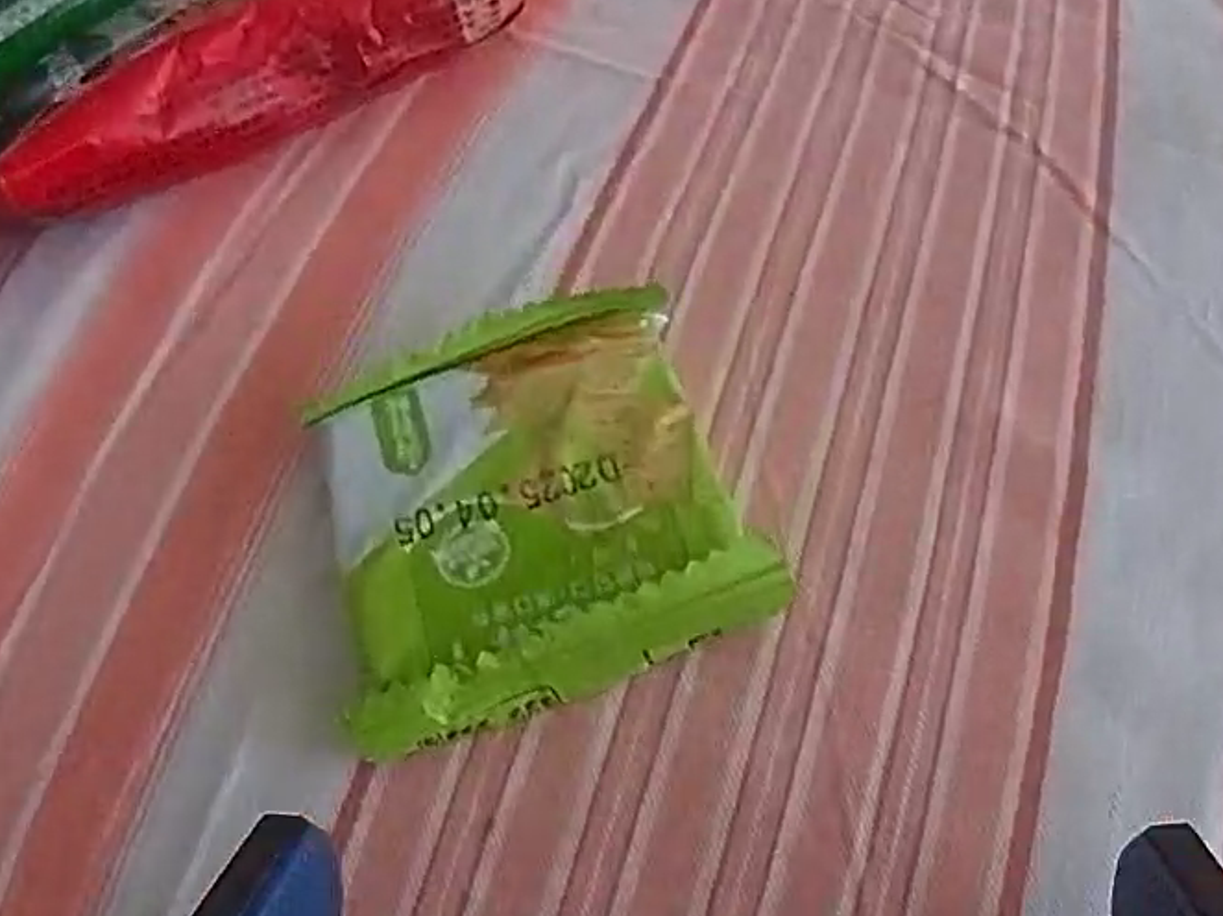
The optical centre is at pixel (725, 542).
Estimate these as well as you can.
In the camera's frame, with x right, y down, z forward, what is the (x, y, z) position of the green packet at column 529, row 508 in centimetres?

(-2.3, -0.2, 14.2)

